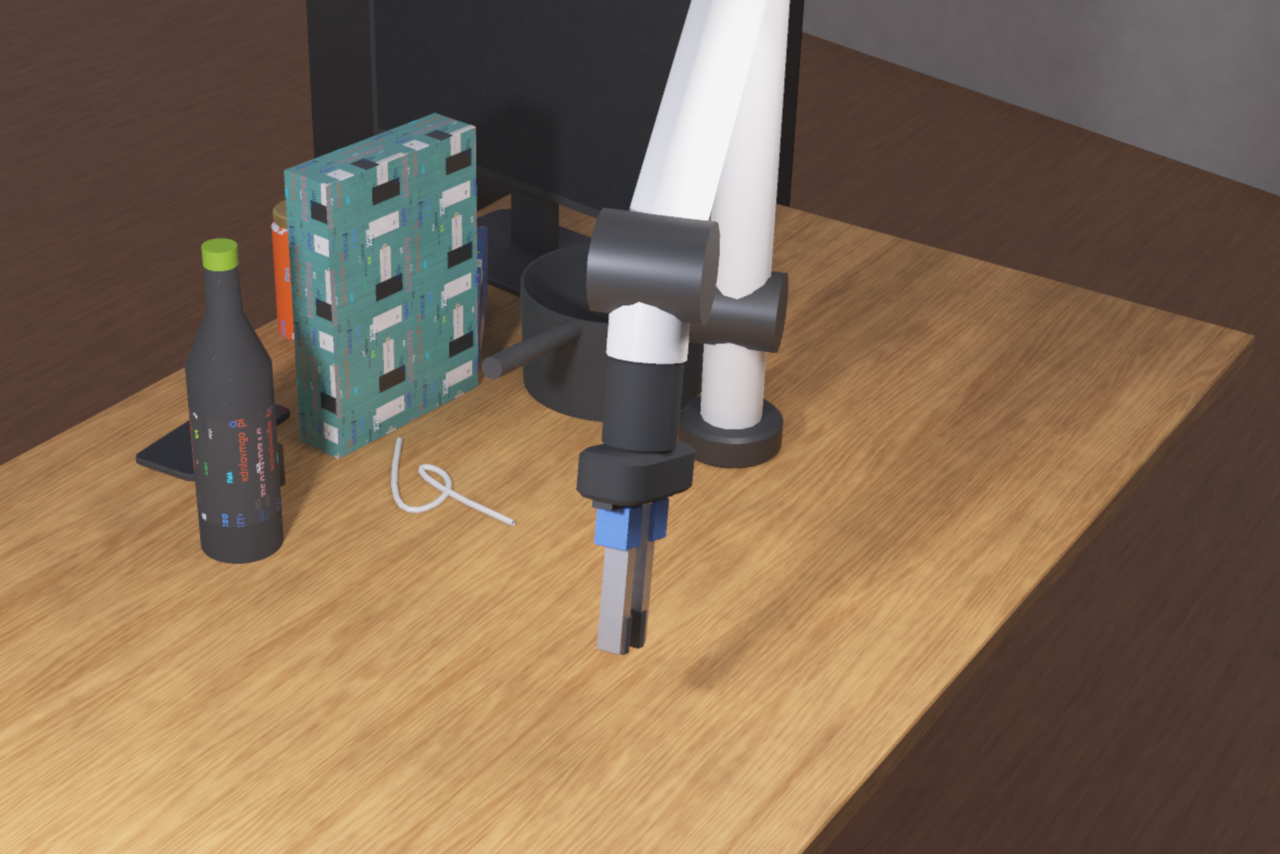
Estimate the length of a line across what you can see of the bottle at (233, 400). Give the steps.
Real span ≈ 7.5 cm
Edges: (188, 404), (274, 398)
Apparent span = sqrt((274 - 188)^2 + (404 - 398)^2) = 86 px
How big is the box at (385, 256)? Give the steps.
Real span ≈ 30.2 cm
Edges: (378, 134), (396, 428)
Apparent span = sqrt((396 - 378)^2 + (428 - 134)^2) = 295 px
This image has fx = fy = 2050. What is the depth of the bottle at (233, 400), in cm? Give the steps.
Distance = focal length * real span / apparent span = 2050 * 7.5 / 86 = 178.8 cm
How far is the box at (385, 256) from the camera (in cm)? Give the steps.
Distance = focal length * real span / apparent span = 2050 * 30.2 / 295 = 209.9 cm
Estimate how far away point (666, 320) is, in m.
1.549
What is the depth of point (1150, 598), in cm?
331.8
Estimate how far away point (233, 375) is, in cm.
178.1
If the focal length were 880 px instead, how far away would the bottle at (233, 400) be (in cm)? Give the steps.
Distance = focal length * real span / apparent span = 880 * 7.5 / 86 = 76.7 cm
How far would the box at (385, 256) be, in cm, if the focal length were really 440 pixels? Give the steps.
Distance = focal length * real span / apparent span = 440 * 30.2 / 295 = 45.0 cm
